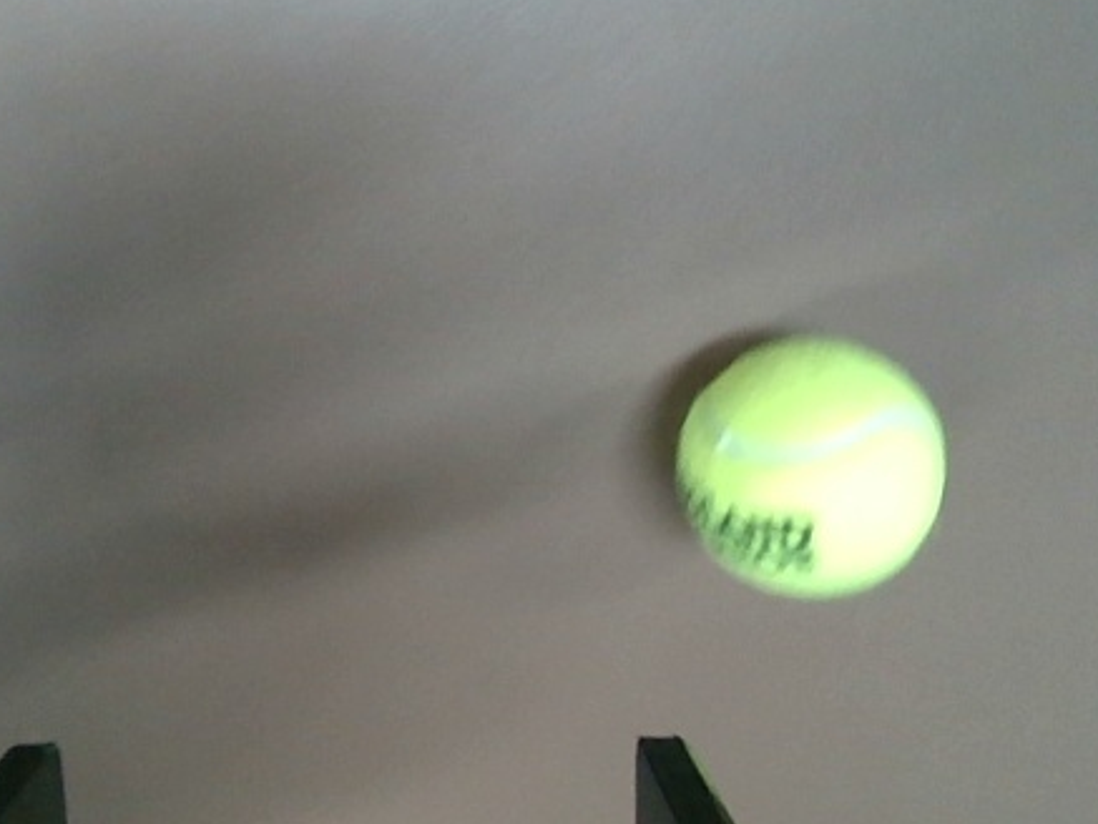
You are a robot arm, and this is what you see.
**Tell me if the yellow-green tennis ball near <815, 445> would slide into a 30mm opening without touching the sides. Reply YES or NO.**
NO

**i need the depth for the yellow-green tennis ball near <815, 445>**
9.5in.

